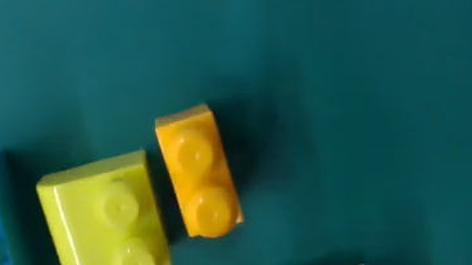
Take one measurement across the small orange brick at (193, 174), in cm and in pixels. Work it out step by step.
Physical size ≈ 3.0 cm
Edge pixels: (172, 181), (228, 165)
Size in the image = √((228 - 172)² + (181 - 165)²) = 58 px
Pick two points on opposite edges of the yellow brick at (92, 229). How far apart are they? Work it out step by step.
Physical size ≈ 6.3 cm
Edge pixels: (53, 240), (160, 213)
Size in the image = √((160 - 53)² + (240 - 213)²) = 110 px
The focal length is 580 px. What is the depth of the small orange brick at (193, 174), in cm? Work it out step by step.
Depth = focal length × physical size / size in the image = 580 × 3.0 / 58 = 30.0 cm
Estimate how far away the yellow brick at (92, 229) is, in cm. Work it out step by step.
Depth = focal length × physical size / size in the image = 580 × 6.3 / 110 = 33.2 cm
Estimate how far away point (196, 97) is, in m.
0.339
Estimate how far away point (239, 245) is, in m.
0.360
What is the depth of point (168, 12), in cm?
32.8
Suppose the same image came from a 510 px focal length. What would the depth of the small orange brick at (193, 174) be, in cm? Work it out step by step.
Depth = focal length × physical size / size in the image = 510 × 3.0 / 58 = 26.4 cm
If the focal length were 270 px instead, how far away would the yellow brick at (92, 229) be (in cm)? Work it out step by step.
Depth = focal length × physical size / size in the image = 270 × 6.3 / 110 = 15.5 cm
